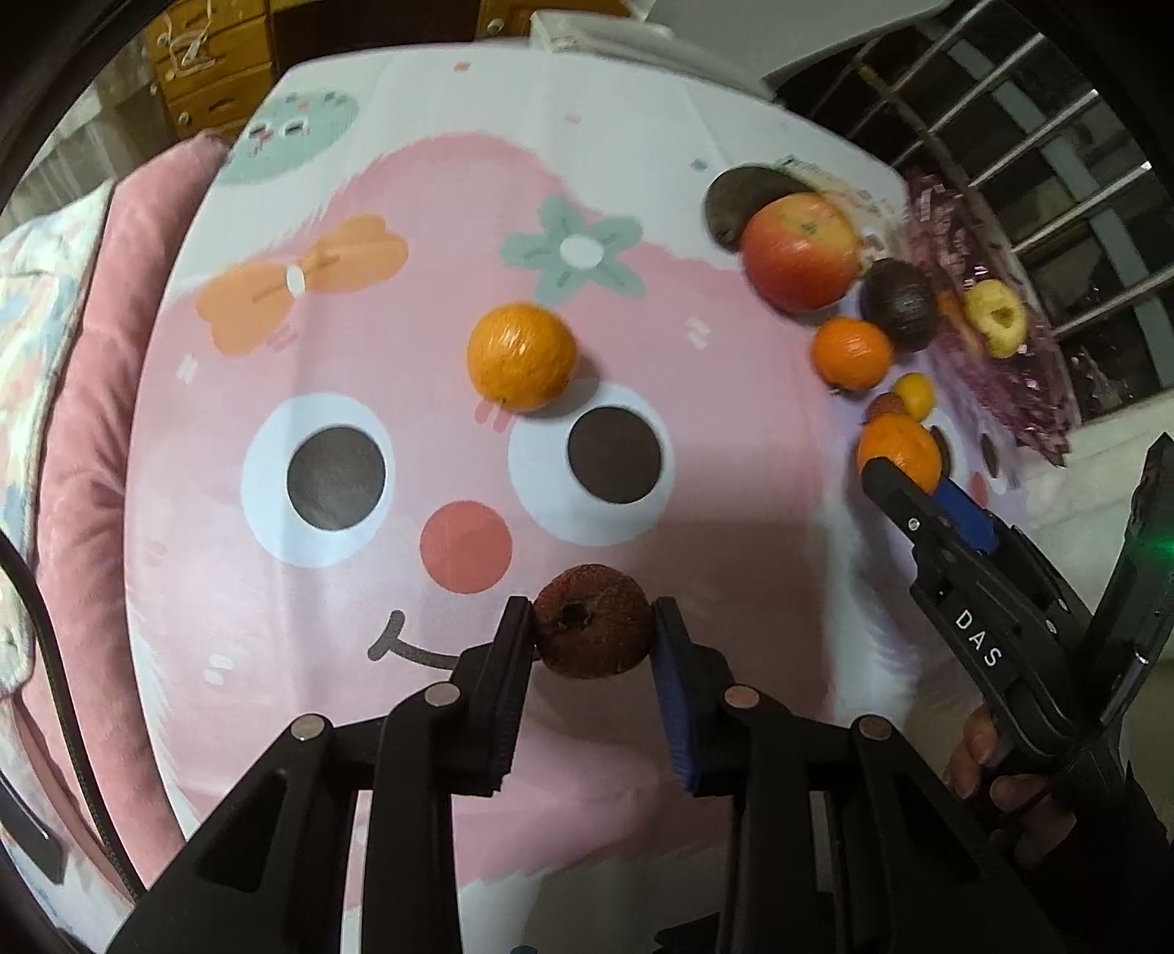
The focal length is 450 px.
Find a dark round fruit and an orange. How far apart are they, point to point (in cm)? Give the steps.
Dark round fruit: at (593, 614), depth ≈ 10.2 cm
Orange: at (523, 356), depth ≈ 14.2 cm
Gap across the image ≈ 7.7 cm
Depth gap = 14.2 - 10.2 = 4.0 cm
Distance = √(gap across the image² + depth gap²) = √(7.7² + 4.0²) = 8.7 cm
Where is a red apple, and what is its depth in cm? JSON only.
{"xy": [800, 246], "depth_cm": 17.7}
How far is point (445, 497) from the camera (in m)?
0.162
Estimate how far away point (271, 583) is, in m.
0.139
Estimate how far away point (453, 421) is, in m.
0.167
